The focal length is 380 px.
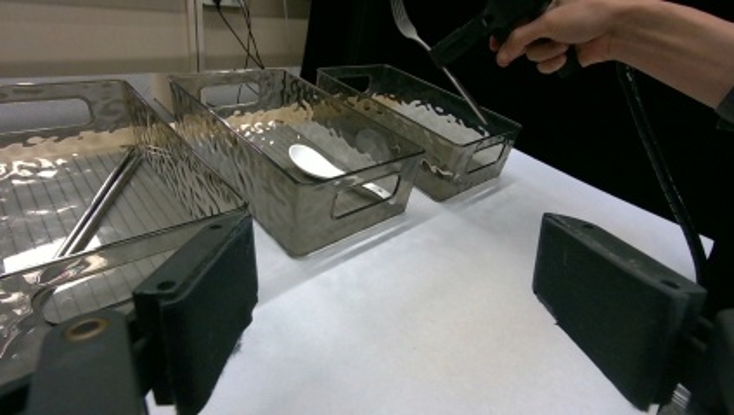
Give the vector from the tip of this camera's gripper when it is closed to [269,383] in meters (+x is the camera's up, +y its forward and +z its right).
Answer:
(-0.102, 0.119, -0.070)

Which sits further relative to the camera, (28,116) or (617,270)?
(28,116)

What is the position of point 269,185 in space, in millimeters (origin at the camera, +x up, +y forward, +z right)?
(18, 316, -82)

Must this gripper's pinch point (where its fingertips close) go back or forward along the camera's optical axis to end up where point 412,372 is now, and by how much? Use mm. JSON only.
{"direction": "forward", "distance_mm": 144}

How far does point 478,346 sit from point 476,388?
0.035 meters

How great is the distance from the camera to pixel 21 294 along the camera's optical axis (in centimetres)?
18.0

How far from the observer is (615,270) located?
2.92 inches

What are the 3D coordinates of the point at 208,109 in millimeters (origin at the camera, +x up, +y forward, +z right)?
(95, 361, -153)

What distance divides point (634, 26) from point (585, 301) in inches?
14.23

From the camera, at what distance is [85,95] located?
1.208ft

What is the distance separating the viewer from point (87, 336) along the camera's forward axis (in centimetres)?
6.0

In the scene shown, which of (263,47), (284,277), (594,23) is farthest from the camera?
(263,47)

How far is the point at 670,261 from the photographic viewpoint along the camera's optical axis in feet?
1.449

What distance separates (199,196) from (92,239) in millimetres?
88

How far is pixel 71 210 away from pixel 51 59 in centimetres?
125.7

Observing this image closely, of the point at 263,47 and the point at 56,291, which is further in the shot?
the point at 263,47

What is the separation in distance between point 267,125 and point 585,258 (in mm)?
498

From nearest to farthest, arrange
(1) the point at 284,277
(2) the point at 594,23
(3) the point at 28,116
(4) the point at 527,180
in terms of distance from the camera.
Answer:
(1) the point at 284,277
(2) the point at 594,23
(3) the point at 28,116
(4) the point at 527,180

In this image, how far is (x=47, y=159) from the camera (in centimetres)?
36.9

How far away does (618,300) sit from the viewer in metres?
0.073

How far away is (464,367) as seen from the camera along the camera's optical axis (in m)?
0.268

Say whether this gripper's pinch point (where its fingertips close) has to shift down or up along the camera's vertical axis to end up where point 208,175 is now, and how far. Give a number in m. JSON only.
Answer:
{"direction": "up", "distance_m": 0.032}

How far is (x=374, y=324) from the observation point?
0.933 ft

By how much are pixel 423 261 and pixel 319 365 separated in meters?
0.146

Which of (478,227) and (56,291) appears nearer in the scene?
(56,291)

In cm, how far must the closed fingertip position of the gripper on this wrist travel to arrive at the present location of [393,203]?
27.3

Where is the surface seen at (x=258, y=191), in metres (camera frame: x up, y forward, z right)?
(0.015, 0.333, -0.096)
